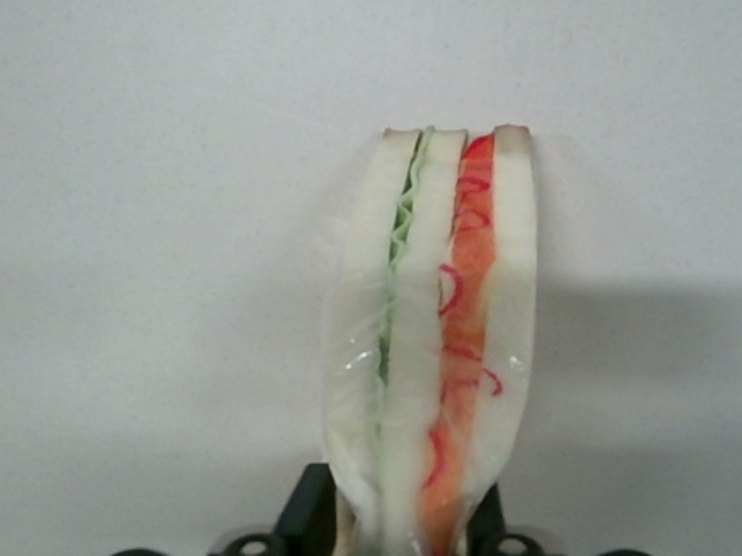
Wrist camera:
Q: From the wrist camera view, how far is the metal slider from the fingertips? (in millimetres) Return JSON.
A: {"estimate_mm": null}
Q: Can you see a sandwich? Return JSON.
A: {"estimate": true}
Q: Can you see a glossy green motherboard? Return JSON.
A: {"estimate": false}
